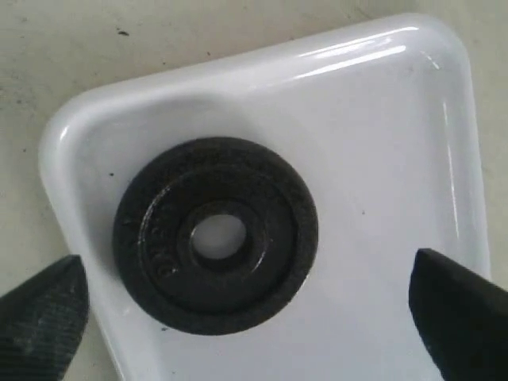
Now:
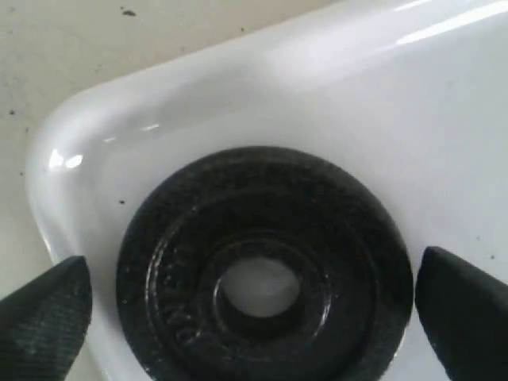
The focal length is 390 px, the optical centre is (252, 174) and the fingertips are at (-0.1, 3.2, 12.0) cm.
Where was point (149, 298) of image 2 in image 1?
[141, 243]
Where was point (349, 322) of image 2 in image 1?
[279, 257]
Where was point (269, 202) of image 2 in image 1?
[229, 174]
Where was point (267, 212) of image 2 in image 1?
[228, 181]
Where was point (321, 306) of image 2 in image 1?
[262, 247]
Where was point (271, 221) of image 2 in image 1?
[230, 188]
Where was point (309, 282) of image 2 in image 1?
[255, 231]
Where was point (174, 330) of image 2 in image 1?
[156, 267]
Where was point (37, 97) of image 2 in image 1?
[44, 91]
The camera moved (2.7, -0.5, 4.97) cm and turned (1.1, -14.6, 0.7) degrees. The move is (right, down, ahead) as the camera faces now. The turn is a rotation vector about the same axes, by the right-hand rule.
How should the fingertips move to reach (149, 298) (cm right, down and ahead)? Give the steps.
In image 1: (141, 243)
Lens distortion: small
Corrected for the turn = (141, 243) rotated by (-1.1, 14.6, -0.7) degrees = (244, 249)
Shift in x = 244 - 149 = 95 px
Pixels from centre = 244 - 252 = -8 px
Depth = (focal length * move right - pixels from centre * move ahead) / shift = (390 * 2.7 - (-8) * 4.97) / 95 = (1053 - (-39.76)) / 95 = 1092.76 / 95 = 11.5 cm
Right of the camera = (x - centre x) * depth / focal length = (149 - 252) * 11.5 / 390 = -3.0 cm
Down from the camera = (y - centre y) * depth / focal length = (298 - 174) * 11.5 / 390 = 3.7 cm
From the fingertips = (right, down, depth) - fingertips = (-3.0, 3.7, 11.5) - (-0.1, 3.2, 12.0) = (-2.9, 0.5, -0.5) cm
Between the fingers? maybe
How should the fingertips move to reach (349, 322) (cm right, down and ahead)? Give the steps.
In image 1: (279, 257)
Lens distortion: small
Corrected for the turn = (279, 257) rotated by (-1.1, 14.6, -0.7) degrees = (384, 269)
Shift in y = 269 - 322 = -53 px
Pixels from centre = 269 - 174 = 95 px
Depth = (focal length * move down - pixels from centre * move ahead) / shift = (390 * (-0.5) - 95 * 4.97) / (-53) = (-195 - 472.15) / (-53) = -667.15 / (-53) = 12.6 cm
Right of the camera = (x - centre x) * depth / focal length = (349 - 252) * 12.6 / 390 = 3.1 cm
Down from the camera = (y - centre y) * depth / focal length = (322 - 174) * 12.6 / 390 = 4.8 cm
From the fingertips = (right, down, depth) - fingertips = (3.1, 4.8, 12.6) - (-0.1, 3.2, 12.0) = (3.2, 1.6, 0.6) cm
Between the fingers? maybe
